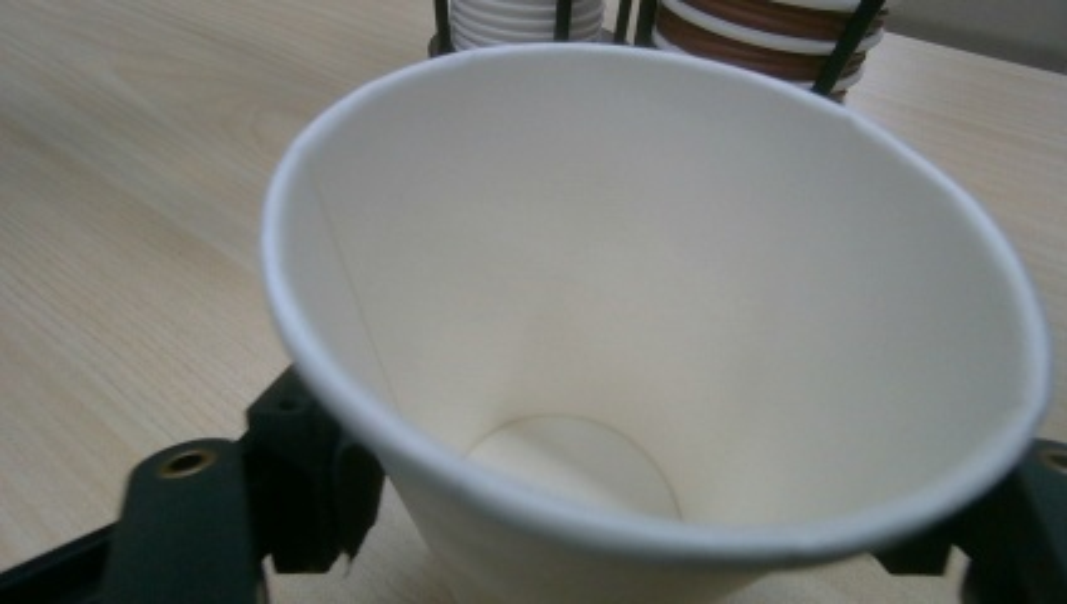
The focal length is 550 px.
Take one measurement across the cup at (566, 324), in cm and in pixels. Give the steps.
Actual size ~ 6.6 cm
Opposite edges: (278, 324), (1043, 324)
Size in pixels = 1043 - 278 = 765 px
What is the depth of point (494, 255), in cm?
9.2
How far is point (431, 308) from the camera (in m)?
0.09
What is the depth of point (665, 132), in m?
0.08
